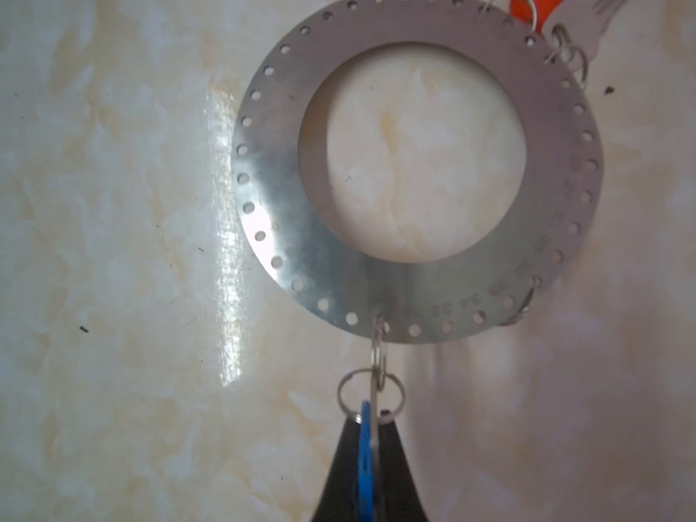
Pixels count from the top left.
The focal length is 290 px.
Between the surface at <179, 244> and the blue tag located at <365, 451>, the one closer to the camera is the blue tag located at <365, 451>.
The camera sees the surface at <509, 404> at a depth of 5 inches.
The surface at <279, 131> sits 5 inches from the camera.
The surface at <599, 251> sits 5 inches from the camera.
